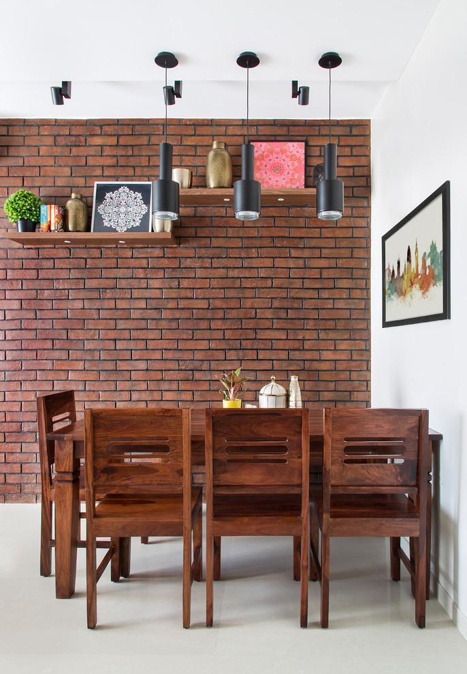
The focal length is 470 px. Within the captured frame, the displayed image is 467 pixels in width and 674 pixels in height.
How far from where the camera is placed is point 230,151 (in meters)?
3.57

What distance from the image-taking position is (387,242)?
3.10m

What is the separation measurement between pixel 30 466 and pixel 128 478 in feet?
6.62

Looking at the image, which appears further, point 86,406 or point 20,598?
point 86,406

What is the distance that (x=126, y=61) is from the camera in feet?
9.02

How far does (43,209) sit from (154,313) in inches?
42.8

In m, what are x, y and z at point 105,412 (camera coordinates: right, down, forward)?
(-0.52, 0.30, 1.90)

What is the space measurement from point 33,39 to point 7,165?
127 centimetres

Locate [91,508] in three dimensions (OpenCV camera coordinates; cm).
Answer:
(-59, 71, 197)

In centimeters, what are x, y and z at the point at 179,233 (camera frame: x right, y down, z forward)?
(-41, -77, 356)

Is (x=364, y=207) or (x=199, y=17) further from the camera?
(x=364, y=207)

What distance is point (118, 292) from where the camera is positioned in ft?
11.7

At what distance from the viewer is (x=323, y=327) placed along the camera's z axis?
139 inches

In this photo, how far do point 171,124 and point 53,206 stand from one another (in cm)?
108

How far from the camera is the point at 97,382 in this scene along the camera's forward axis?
11.7 feet

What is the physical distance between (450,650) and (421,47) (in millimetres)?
2844

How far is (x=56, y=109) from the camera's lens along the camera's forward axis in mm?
3469

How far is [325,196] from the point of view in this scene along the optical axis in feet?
8.50

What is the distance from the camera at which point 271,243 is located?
3.55 metres

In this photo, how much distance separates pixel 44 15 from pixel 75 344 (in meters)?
2.08

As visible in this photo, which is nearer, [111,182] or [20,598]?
[20,598]
